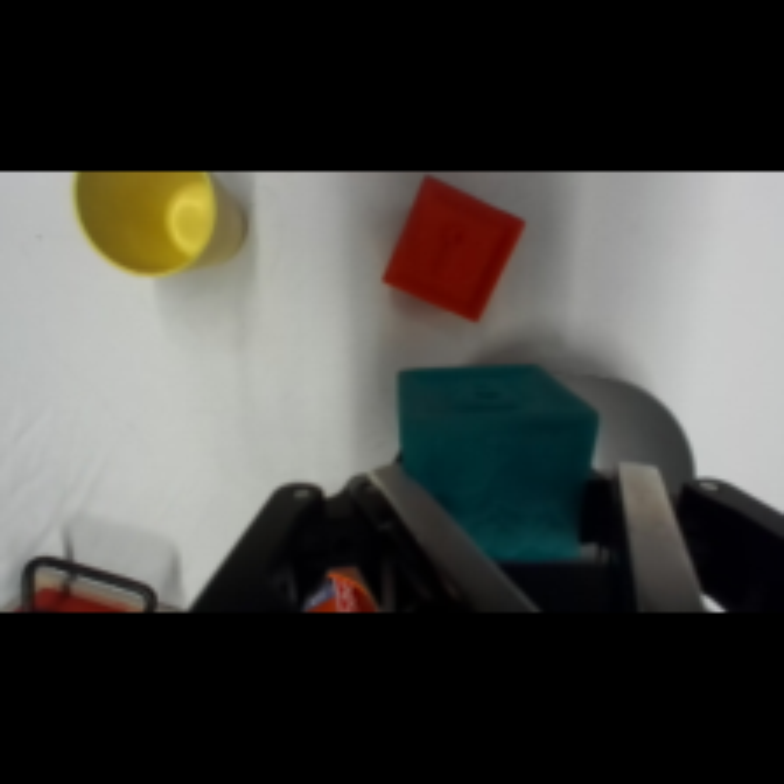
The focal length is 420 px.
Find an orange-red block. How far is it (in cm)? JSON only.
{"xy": [453, 246], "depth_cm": 21.0}
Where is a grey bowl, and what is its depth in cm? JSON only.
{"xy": [638, 421], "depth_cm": 30.1}
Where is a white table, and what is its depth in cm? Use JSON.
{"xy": [264, 386], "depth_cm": 33.5}
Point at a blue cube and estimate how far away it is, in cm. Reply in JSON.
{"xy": [495, 460], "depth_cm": 11.5}
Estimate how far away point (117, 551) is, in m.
0.366
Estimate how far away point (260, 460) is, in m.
0.348
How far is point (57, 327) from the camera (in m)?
0.326
